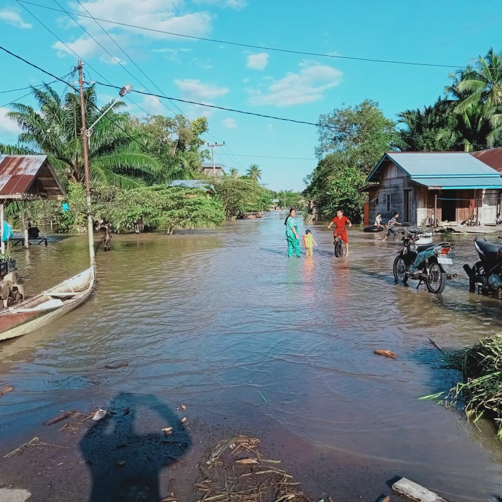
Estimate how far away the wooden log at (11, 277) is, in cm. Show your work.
Edges: (3, 277), (18, 277)
Actual size ~ 29.3 cm
Size in pixels = 18 - 3 = 15 px
Focal length ~ 460 px
Distance from the camera = focal length * actual size / size in pixels = 460 * 29.3 / 15 = 898.5 cm
